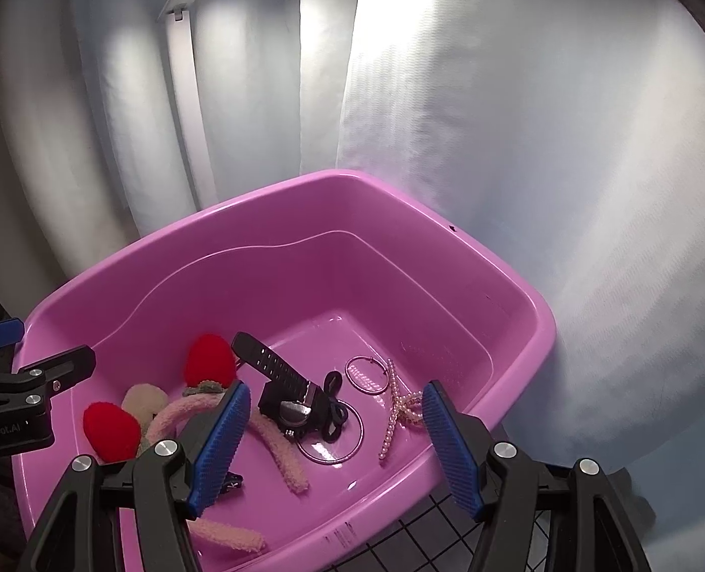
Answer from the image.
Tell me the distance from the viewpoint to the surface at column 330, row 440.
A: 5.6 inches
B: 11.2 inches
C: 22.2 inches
B
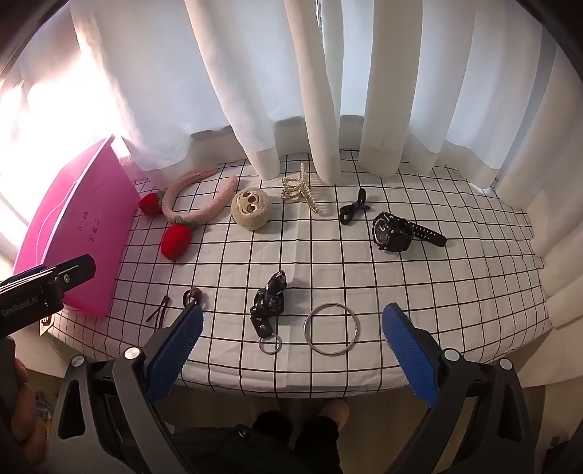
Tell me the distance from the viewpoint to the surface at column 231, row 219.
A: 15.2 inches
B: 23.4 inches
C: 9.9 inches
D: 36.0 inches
A
